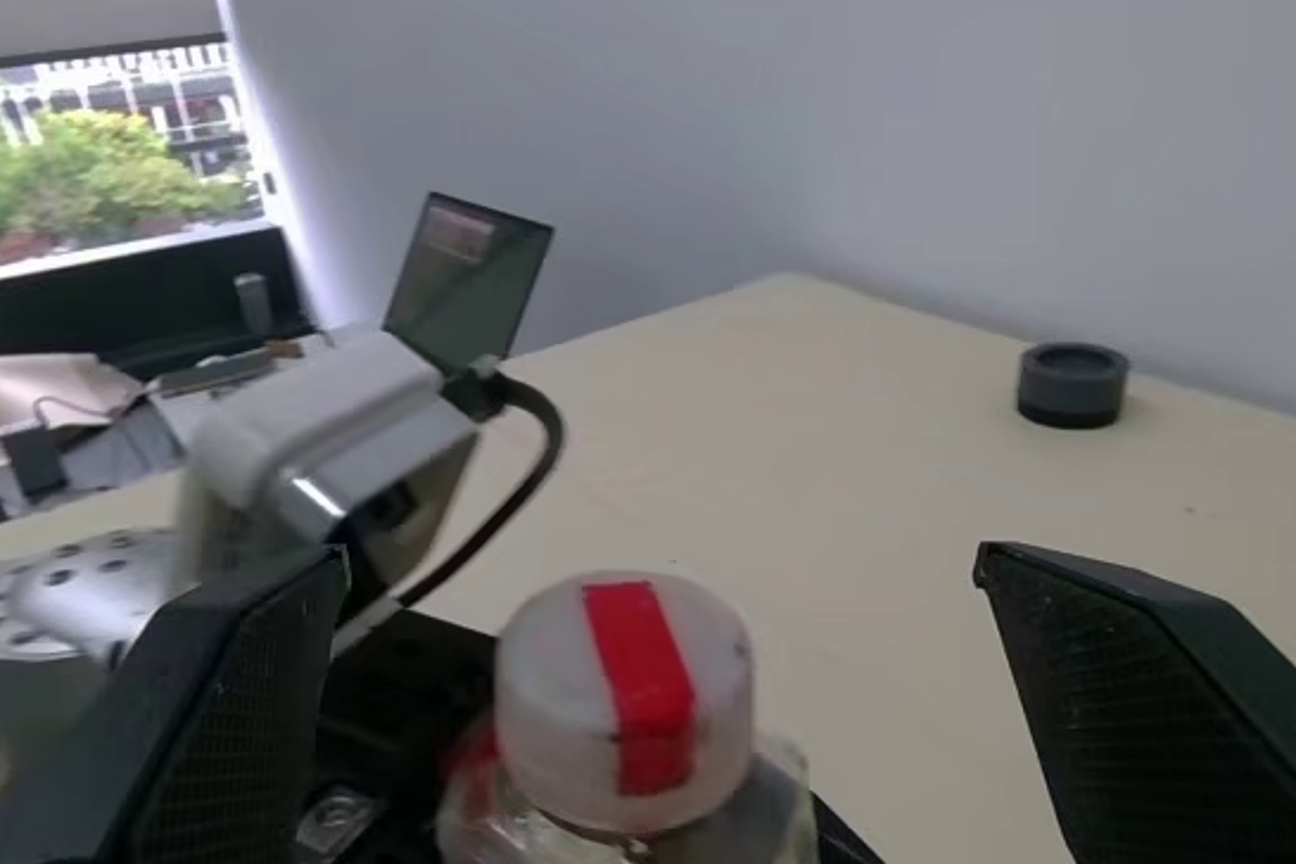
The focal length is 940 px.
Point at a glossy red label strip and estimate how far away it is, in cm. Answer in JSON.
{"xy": [646, 675], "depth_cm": 12.4}
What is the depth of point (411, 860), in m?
0.15
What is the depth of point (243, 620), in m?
0.08
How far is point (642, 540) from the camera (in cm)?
50.5
